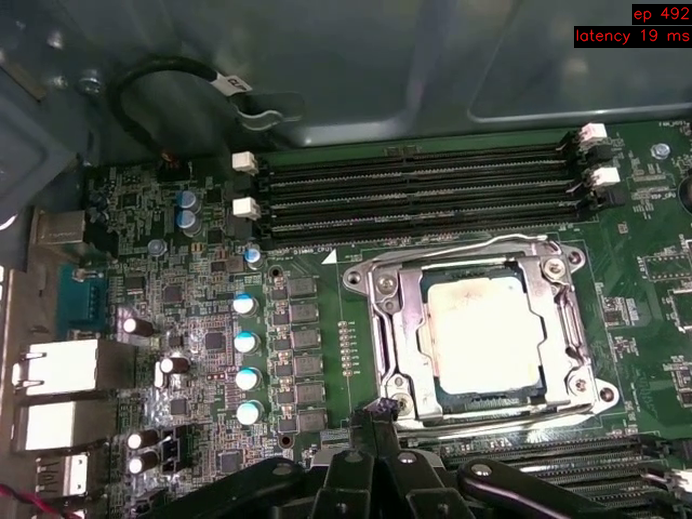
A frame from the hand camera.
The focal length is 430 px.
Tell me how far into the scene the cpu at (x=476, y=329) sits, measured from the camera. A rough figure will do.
The cpu at (x=476, y=329) has a depth from the camera of 168 mm.

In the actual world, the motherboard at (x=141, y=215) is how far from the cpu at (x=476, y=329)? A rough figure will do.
In the real scene, the motherboard at (x=141, y=215) and the cpu at (x=476, y=329) are separated by 150 mm, point to point.

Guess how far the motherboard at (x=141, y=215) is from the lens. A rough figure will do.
The motherboard at (x=141, y=215) appears at a camera distance of 188 mm.

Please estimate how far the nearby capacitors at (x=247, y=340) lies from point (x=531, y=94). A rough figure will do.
Point (x=531, y=94) lies at a distance from the nearby capacitors at (x=247, y=340) of about 154 mm.

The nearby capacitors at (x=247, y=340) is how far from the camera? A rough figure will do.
Looking through the camera, the nearby capacitors at (x=247, y=340) is about 166 mm away.

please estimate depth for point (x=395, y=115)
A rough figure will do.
Point (x=395, y=115) appears at a camera distance of 186 mm.

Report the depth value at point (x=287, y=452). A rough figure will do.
In camera coordinates, point (x=287, y=452) has a depth of 164 mm.

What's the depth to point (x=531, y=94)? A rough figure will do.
The range from the camera to point (x=531, y=94) is 178 mm.

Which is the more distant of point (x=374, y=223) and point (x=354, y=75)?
In terms of distance to the camera, between point (x=374, y=223) and point (x=354, y=75) the larger belongs to point (x=374, y=223).

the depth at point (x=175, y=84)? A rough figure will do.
From the viewpoint of this photo, point (x=175, y=84) is 150 mm away.

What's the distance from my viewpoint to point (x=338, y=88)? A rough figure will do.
The camera is separated from point (x=338, y=88) by 166 mm.

